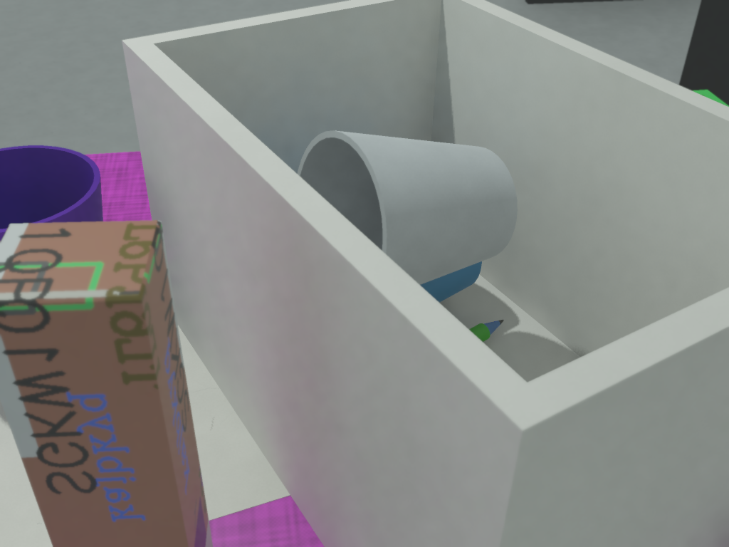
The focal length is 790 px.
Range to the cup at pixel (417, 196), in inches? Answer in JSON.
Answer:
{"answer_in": 13.4}
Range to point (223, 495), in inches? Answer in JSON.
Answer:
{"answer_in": 14.9}
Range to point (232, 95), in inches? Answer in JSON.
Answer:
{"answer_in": 16.8}
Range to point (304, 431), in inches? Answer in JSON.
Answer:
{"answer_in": 13.1}
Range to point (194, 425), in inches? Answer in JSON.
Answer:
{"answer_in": 16.3}
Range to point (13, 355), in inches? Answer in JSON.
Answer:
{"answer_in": 8.0}
